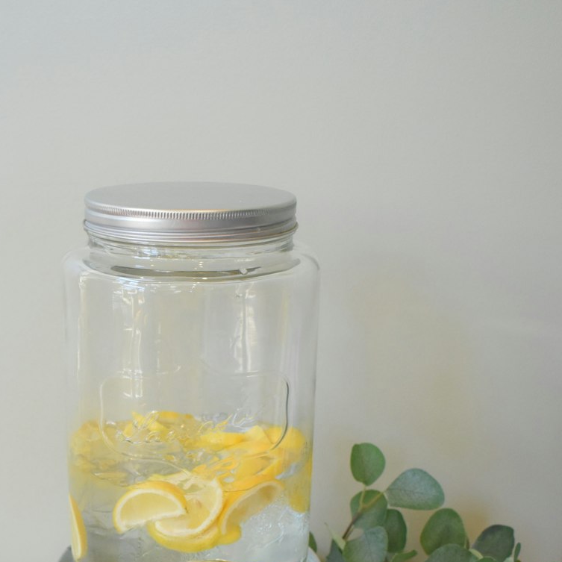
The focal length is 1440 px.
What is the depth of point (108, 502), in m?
1.011
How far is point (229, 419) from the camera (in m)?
1.016
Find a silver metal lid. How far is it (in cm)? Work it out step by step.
Location: (189, 211)
Edge pixels: (86, 211), (293, 211)
Span in the image = 293 - 86 = 207 px
Physical span ~ 13.4 cm
Depth = focal length * physical span / span in the image = 1440 * 13.4 / 207 = 93.2 cm
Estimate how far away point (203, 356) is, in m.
1.024
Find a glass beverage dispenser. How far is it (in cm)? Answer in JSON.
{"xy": [185, 475], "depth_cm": 97.8}
